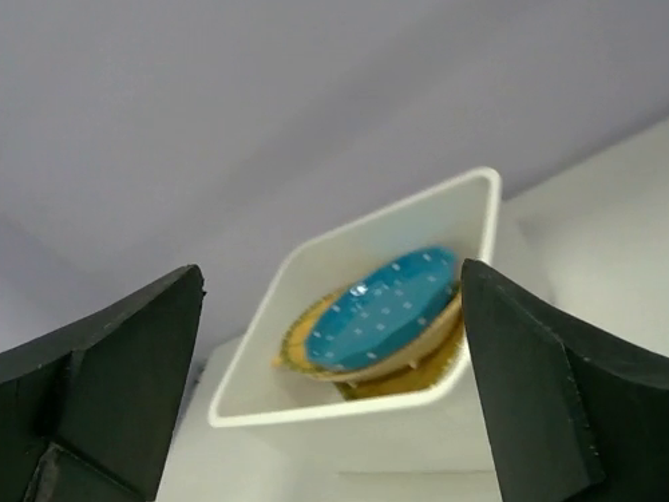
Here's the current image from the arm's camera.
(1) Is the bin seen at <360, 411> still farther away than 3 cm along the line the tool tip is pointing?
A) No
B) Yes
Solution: B)
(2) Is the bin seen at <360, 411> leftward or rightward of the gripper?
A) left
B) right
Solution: B)
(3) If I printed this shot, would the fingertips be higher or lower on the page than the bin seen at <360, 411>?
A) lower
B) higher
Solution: B)
